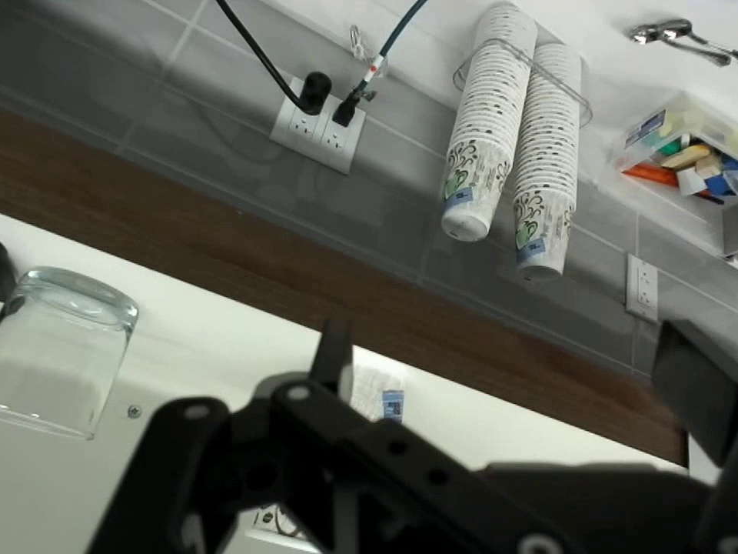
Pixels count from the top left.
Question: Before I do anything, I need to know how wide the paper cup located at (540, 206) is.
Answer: 0.070 m.

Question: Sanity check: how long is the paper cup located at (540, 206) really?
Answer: 0.124 m.

